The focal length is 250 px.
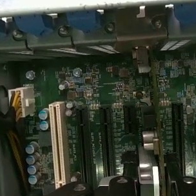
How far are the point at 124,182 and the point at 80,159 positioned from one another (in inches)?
4.76

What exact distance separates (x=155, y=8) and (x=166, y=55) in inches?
4.37

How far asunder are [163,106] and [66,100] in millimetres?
85

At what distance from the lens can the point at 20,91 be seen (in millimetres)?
212

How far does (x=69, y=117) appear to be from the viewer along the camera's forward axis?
23.0 centimetres

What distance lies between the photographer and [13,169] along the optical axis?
234mm

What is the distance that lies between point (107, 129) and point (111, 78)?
43mm

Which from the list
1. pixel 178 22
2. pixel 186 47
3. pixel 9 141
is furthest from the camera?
pixel 9 141

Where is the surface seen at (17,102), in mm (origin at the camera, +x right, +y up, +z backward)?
(-61, -3, -208)

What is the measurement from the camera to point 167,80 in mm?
210

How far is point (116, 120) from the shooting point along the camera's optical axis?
0.22 metres

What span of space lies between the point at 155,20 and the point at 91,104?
131 mm

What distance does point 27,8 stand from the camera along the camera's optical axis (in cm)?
7.1

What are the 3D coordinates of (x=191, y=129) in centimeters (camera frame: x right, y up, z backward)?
(8.0, -2.8, -21.1)

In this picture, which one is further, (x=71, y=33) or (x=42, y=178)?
(x=42, y=178)

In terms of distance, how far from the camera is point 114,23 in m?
0.11

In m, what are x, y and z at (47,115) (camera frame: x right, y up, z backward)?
(-0.042, -0.014, -0.227)

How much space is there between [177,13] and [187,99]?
13.1cm

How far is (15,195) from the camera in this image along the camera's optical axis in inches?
9.31

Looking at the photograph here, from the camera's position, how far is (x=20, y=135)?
0.23 metres

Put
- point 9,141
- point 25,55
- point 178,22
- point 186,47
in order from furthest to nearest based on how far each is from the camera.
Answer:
point 9,141, point 186,47, point 25,55, point 178,22

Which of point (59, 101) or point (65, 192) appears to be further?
point (59, 101)

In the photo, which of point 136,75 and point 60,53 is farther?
point 136,75
